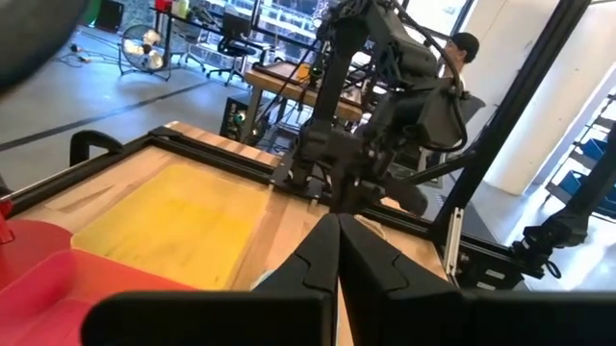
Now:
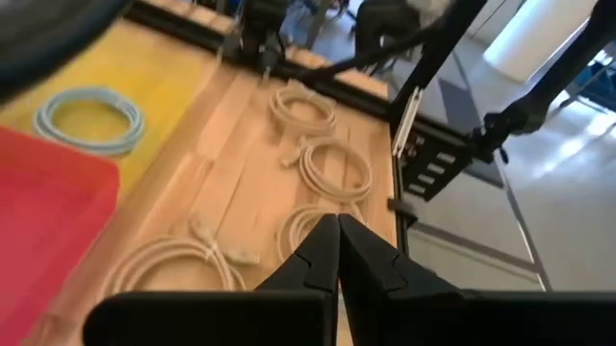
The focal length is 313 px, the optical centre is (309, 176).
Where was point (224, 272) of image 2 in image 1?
out of view
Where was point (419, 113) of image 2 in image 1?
[462, 231]
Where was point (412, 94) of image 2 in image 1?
[453, 213]
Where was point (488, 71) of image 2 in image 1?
[487, 189]
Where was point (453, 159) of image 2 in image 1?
[503, 275]
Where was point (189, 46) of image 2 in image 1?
[243, 178]
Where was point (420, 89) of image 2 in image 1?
[460, 209]
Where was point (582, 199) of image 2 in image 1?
out of view
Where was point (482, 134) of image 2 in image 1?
[526, 247]
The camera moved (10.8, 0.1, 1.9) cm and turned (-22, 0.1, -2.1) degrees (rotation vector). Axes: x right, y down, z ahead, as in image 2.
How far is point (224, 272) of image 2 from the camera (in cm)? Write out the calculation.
Same point in image 1: out of view, so can't triangulate
Depth ~ 38.5 cm
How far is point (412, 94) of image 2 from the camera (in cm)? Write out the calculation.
Same point in image 1: (453, 213)
Lens distortion: small
Without the rotation = (453, 213) rotated by (22, -0.1, 2.1) degrees = (457, 96)
Disparity in x = 457 - 412 = 45 px
Pixels from centre = 457 - 309 = 148 px
Depth = (focal length * move right - pixels from centre * move ahead) / disparity = (313 * 10.8 - 148 * 1.9) / 45 = (3380.4 - 281.2) / 45 = 3099.2 / 45 = 68.9 cm
